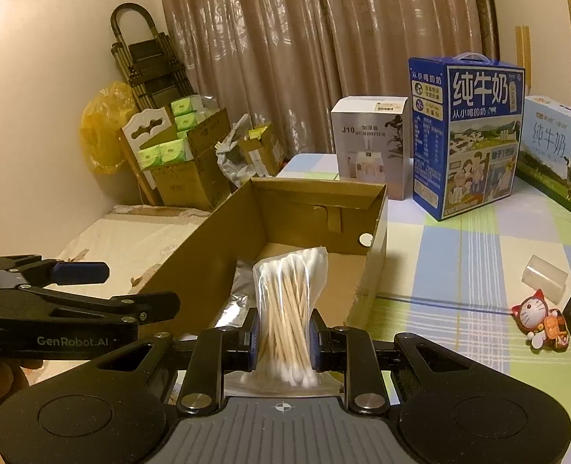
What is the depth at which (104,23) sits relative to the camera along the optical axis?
117.3 centimetres

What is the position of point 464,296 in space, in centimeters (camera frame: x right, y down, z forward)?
(25.0, 8.7, 34.9)

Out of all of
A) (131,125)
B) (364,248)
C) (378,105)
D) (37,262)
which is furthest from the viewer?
(131,125)

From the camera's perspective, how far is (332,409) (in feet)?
0.17

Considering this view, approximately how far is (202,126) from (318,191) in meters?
0.96

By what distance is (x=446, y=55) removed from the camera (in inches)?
41.87

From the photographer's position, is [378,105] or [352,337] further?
[378,105]

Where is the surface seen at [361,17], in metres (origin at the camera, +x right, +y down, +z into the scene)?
(0.378, -1.081, 1.152)

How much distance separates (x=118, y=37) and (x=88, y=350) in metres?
1.94

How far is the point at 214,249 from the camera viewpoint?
39.2cm

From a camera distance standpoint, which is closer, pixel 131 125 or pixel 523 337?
pixel 523 337

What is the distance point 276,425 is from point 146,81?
192.1cm

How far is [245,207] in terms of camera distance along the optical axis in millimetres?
448

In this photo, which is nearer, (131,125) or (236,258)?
(236,258)

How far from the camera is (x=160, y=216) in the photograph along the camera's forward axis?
1.29 meters

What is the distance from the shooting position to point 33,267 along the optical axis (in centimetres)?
15.8

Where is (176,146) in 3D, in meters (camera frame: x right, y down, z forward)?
(-0.432, -0.345, 1.089)

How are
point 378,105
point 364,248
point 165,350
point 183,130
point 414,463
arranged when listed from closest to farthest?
point 414,463, point 165,350, point 364,248, point 378,105, point 183,130

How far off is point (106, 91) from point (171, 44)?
0.68m

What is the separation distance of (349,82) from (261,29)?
0.59 metres

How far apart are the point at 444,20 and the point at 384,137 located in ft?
3.64

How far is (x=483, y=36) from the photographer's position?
902 millimetres

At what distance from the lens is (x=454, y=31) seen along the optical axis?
0.98 m
